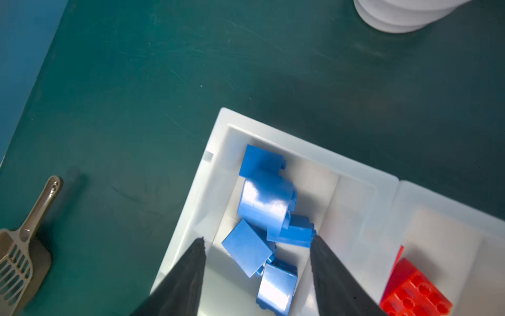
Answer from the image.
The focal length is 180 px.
Project the centers of the red lego near column 413, row 297 and the blue lego near column 277, row 285 onto the image's horizontal axis. Which end of the resulting interval, left or right, comes from the blue lego near column 277, row 285? left
From the camera's view, if a tape measure were pulled out from the gripper to reach the red lego near column 413, row 297, which way would it extend, right or left? right
